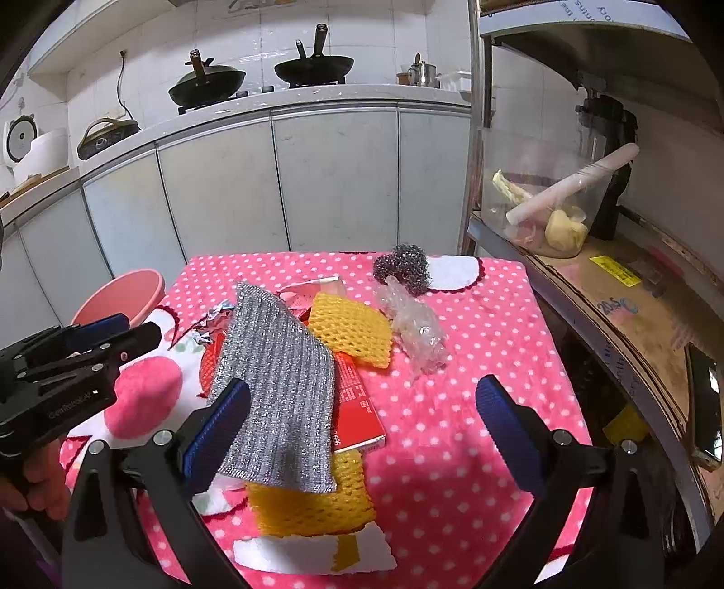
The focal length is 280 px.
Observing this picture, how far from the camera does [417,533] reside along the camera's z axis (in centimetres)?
13.0

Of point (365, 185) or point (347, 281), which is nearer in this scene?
point (347, 281)

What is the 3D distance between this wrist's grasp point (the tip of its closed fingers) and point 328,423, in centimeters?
6.3

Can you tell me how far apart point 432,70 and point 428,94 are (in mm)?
301

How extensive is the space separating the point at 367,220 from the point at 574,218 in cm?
71.5

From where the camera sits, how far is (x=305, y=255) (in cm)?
39.0

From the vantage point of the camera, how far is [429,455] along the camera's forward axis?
0.18 m

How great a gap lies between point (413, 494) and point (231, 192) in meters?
0.91

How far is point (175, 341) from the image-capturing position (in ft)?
0.90

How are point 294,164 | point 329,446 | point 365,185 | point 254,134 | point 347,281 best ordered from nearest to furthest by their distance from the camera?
point 329,446
point 347,281
point 254,134
point 294,164
point 365,185

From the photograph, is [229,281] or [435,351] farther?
[229,281]

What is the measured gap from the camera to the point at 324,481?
0.14 metres

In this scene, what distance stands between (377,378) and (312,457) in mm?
106

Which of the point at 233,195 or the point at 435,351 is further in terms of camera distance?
the point at 233,195

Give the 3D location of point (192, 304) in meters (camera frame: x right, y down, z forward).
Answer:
(-0.231, 0.009, 0.328)

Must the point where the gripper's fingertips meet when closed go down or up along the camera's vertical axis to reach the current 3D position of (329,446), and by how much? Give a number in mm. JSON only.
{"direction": "down", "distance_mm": 56}

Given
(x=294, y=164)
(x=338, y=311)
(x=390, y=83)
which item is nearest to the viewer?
(x=338, y=311)

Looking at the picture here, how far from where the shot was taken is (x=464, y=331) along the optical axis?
281 millimetres

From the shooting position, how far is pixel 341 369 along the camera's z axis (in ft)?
0.72

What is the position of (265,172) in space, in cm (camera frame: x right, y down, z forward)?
(-30.3, -39.1, 77.4)

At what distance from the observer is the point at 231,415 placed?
0.09 metres

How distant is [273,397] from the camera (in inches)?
6.35

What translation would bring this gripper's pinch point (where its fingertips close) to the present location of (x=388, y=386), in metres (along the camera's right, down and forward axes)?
(0.021, 0.040, 0.105)

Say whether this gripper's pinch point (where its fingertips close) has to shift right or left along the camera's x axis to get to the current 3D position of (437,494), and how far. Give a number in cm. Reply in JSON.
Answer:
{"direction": "right", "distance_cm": 5.1}

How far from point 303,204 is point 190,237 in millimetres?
419

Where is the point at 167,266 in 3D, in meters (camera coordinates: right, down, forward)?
(-0.729, -0.117, 0.851)

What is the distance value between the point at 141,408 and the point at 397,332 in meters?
0.27
